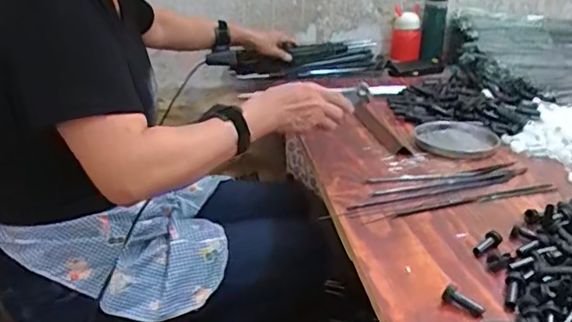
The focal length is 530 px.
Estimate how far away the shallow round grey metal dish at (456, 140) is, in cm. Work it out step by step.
Edge pixels: (414, 139), (500, 139)
True span: about 14.8 cm
Span in pixels = 500 - 414 = 86 px
Distance = focal length * true span / span in pixels = 530 * 14.8 / 86 = 91.2 cm
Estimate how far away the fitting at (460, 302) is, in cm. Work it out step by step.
Edge pixels: (444, 289), (480, 316)
True span: about 4.3 cm
Span in pixels = sqrt((480 - 444)^2 + (316 - 289)^2) = 45 px
Distance = focal length * true span / span in pixels = 530 * 4.3 / 45 = 50.6 cm
